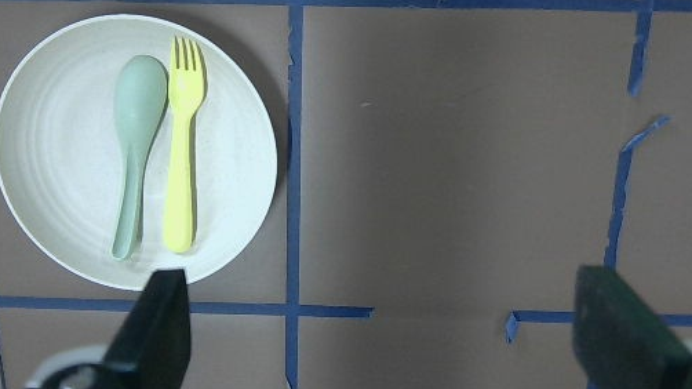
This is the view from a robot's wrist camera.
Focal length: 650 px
What lateral offset do the fingertips have to make up to be aligned with the fork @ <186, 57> (cm)? Positive means left.

+12.0

Which way, up or down in its own camera frame, should the end effector shift to point directly at the fork?

up

How far is it, along the gripper's heading, from the fingertips to the plate @ <57, 151> (cm)?

30.5

how far do the fingers have to go forward to get to the fork
Give it in cm.

29.5

